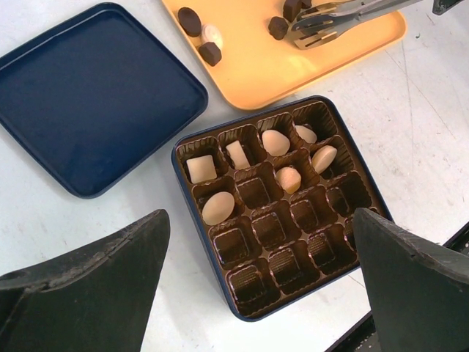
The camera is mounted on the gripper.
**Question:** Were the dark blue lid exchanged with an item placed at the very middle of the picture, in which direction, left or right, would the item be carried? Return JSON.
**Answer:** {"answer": "left"}

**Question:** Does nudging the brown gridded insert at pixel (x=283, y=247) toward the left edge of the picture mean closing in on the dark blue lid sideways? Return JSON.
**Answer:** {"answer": "yes"}

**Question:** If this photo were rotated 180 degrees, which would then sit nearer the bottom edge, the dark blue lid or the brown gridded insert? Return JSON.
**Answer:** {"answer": "the dark blue lid"}

